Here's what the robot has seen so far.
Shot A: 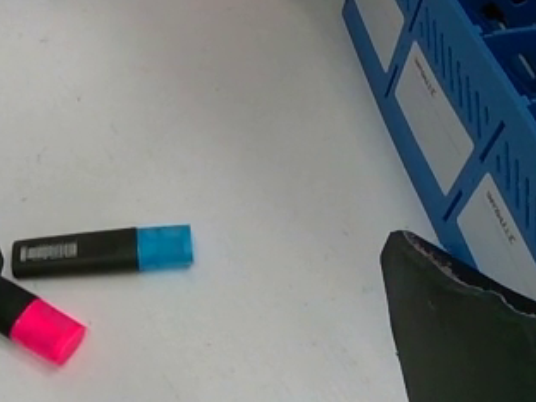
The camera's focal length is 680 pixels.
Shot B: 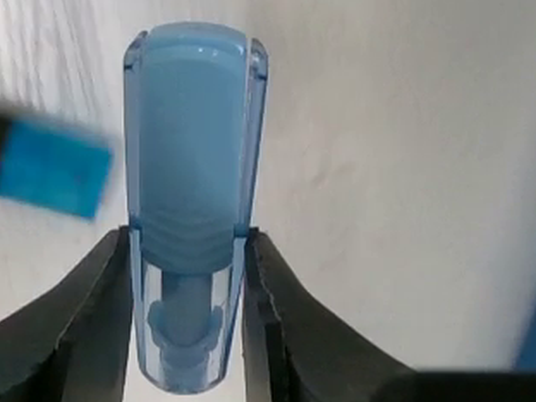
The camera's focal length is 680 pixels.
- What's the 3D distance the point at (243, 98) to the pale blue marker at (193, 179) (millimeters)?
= 20
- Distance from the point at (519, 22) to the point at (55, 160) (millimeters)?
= 161
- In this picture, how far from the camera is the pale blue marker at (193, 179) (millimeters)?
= 139
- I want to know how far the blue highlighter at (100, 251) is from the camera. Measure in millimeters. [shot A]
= 386
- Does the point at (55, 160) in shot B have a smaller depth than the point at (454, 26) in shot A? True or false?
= True
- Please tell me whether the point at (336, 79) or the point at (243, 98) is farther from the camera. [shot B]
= point at (336, 79)
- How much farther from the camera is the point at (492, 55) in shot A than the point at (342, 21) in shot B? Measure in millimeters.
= 132
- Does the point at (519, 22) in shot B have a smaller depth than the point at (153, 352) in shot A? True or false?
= True
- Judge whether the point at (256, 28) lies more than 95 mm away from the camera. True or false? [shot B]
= True
